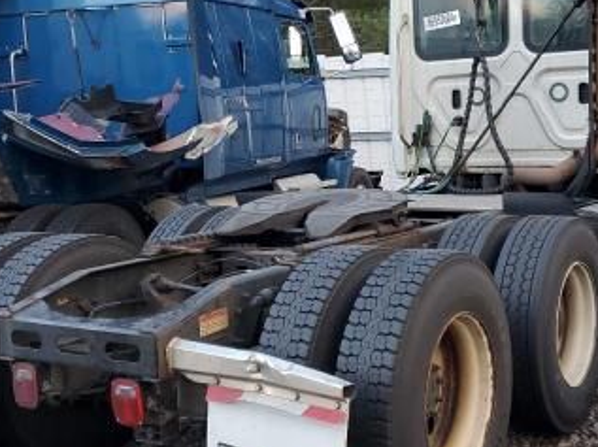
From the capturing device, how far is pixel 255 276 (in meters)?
3.28

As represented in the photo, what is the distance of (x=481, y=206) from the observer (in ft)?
17.8

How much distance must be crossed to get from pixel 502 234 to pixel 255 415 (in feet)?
6.51

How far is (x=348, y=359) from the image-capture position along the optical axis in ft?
9.35

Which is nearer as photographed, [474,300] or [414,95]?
[474,300]

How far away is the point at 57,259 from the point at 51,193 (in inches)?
118

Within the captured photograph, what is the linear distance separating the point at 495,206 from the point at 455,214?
250mm

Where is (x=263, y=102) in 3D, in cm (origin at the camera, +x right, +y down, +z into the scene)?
(-28, -97, 751)

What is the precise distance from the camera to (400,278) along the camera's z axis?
299cm

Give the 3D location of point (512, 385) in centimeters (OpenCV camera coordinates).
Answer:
(83, 63, 365)

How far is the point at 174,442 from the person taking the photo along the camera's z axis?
4.22 meters

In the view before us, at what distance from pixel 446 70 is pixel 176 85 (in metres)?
1.89

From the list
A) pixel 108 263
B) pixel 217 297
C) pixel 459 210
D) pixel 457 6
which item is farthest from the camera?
pixel 457 6

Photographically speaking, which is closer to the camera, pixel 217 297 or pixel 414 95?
pixel 217 297

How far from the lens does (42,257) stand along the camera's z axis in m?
3.58

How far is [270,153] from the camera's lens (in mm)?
7650

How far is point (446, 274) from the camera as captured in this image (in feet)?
10.0

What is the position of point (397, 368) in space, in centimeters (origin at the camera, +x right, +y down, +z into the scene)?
(29, 43, 278)

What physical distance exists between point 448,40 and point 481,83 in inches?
16.2

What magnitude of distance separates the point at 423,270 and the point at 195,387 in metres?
0.81

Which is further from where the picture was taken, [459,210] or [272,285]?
[459,210]

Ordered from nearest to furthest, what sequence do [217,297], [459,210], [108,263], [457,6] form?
[217,297]
[108,263]
[459,210]
[457,6]

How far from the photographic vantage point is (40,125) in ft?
19.7
